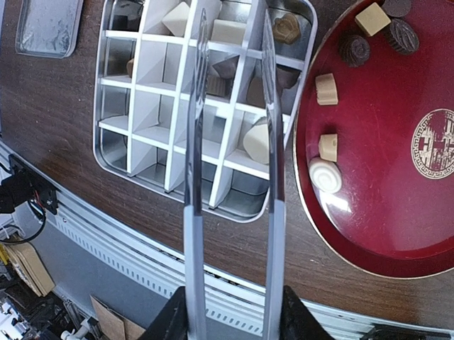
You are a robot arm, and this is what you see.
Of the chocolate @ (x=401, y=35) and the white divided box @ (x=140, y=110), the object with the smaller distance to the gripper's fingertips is the white divided box.
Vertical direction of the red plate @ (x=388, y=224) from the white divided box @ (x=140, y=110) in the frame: down
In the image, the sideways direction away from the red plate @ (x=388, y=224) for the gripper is left.
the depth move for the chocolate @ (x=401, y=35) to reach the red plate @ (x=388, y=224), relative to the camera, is farther
